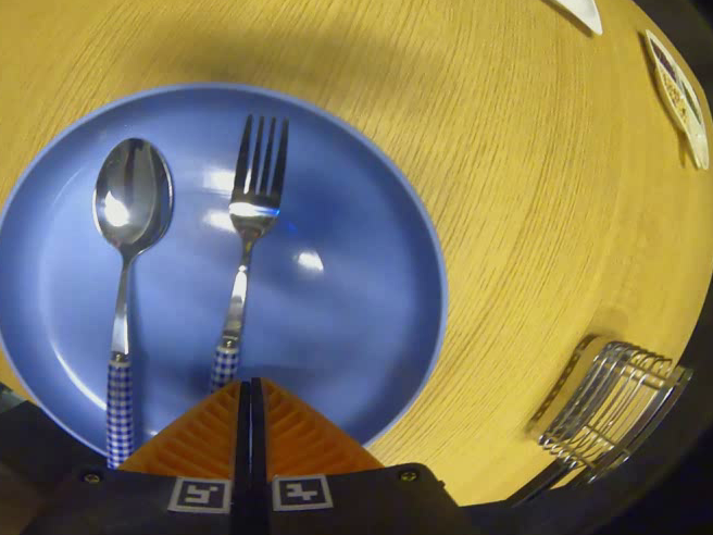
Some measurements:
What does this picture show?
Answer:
It shows a spoon and a fork with checked handles lying on a round blue plate on a wooden table, seen from above a gripper.
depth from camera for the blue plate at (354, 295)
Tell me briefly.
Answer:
That's 16.3 cm.
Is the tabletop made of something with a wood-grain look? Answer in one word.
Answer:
Yes
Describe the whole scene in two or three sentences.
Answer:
A large blue plate sits on a light wood-grain table, with a metal spoon on the left and a metal fork to its right, both with blue and white checked handles. A metal wire object is at the lower right, and pale objects are partly visible near the upper right. A gripper with orange fingers and two black-and-white square markers is at the bottom edge.
